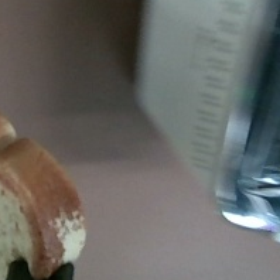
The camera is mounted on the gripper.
Depth comparison of the surface at [38, 185] and the surface at [198, 62]: the farther is the surface at [198, 62].
Relative to the camera, the surface at [161, 275] sits at a depth of 692 millimeters.
Of the pair the surface at [255, 243] and the surface at [131, 17], the one farther out is the surface at [255, 243].
In this image, the depth of the surface at [247, 123] is roughly 359 millimeters.
Looking through the camera, the surface at [43, 251] is about 147 millimeters away.
